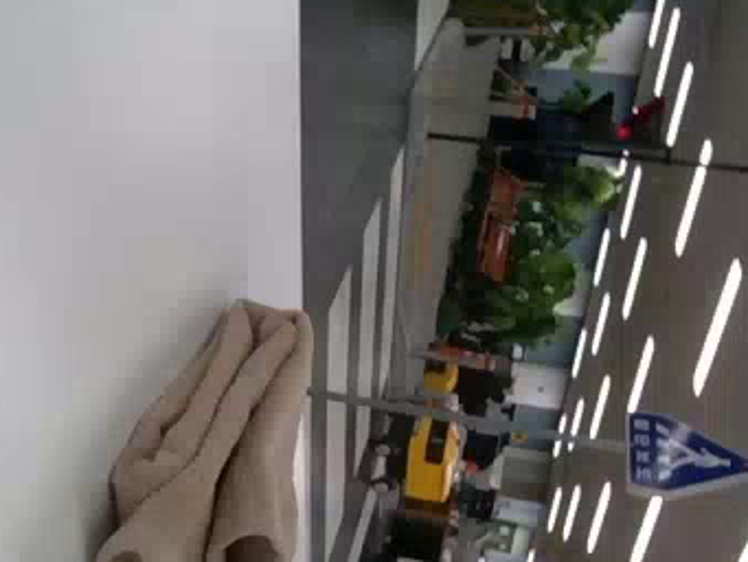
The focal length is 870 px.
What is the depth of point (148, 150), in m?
0.394
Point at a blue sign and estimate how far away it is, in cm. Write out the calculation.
Position in the image: (674, 464)
Opposite edges: (628, 455), (742, 455)
Apparent span = 742 − 628 = 114 px
True span ≈ 44.3 cm
Depth = focal length × true span ÷ apparent span = 870 × 44.3 ÷ 114 = 338.1 cm
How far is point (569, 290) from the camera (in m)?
10.194
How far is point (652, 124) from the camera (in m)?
6.363
